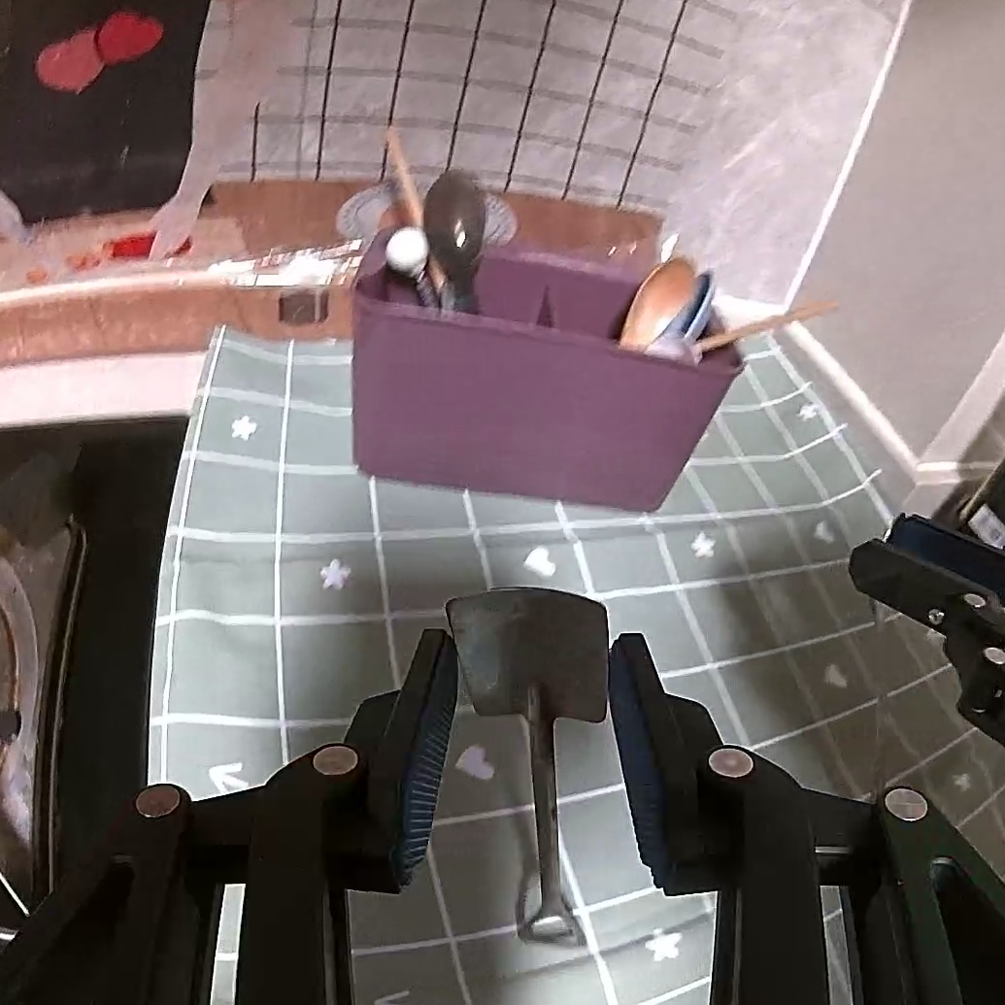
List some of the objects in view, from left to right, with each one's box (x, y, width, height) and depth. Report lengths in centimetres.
purple plastic utensil holder: [352, 235, 390, 277]; 27.8 cm
black spoon: [423, 170, 63, 143]; 27.8 cm
wooden spoon: [618, 256, 79, 95]; 29.0 cm

